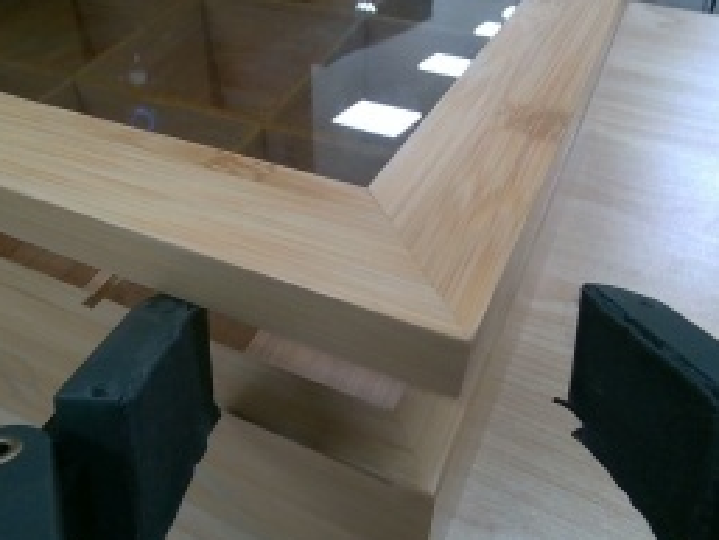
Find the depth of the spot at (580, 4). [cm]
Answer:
Somewhere near 15.3 cm.
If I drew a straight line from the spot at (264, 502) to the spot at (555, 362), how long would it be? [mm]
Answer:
approx 112 mm
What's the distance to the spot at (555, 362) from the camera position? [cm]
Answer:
The camera is 20.0 cm from the spot at (555, 362).
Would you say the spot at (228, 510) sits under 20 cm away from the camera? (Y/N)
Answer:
Y.
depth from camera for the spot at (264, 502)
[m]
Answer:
About 0.129 m.
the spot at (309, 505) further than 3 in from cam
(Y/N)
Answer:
Y.
